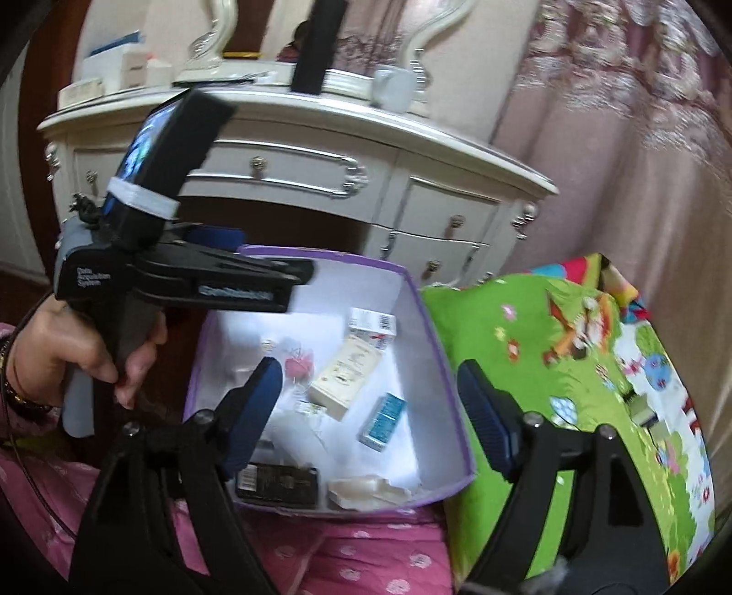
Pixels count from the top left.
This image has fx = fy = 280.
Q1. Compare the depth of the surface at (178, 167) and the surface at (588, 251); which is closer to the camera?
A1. The surface at (178, 167)

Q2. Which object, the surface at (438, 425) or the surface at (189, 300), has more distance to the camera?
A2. The surface at (438, 425)

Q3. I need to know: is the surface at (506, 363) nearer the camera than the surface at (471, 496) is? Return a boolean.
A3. False

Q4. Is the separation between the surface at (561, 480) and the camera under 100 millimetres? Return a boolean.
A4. False

